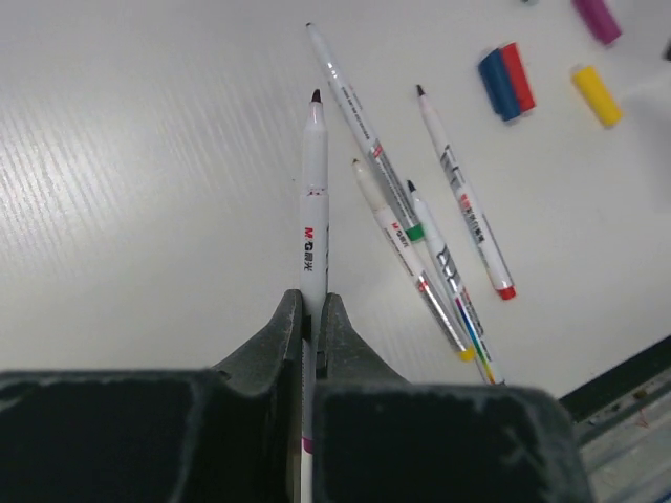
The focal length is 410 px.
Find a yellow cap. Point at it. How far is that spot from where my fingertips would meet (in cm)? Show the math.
Where the fingertips would meet: pixel (337, 306), depth: about 14.9 cm
Yellow cap: pixel (585, 78), depth: about 25.7 cm
Ahead = object depth - fingertip depth = 25.7 - 14.9 = 10.8 cm
Right of the fingertips: about 15.8 cm
Down from the fingertips: about -13.1 cm
Distance = sqrt(ahead^2 + right^2 + down^2) = sqrt(10.8^2 + 15.8^2 + (-13.1)^2) = 23.2 cm
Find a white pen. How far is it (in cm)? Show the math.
Pixel: (474, 215)
Opposite edges: (418, 85), (509, 299)
Size in the image = sqrt((509 - 418)^2 + (299 - 85)^2) = 233 px
Real size: about 13.5 cm
Depth = focal length * real size / size in the image = 410 * 13.5 / 233 = 23.8 cm
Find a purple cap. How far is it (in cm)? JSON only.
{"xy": [604, 23], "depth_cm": 26.1}
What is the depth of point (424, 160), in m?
0.236
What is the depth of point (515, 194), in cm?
25.1
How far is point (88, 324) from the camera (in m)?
0.191
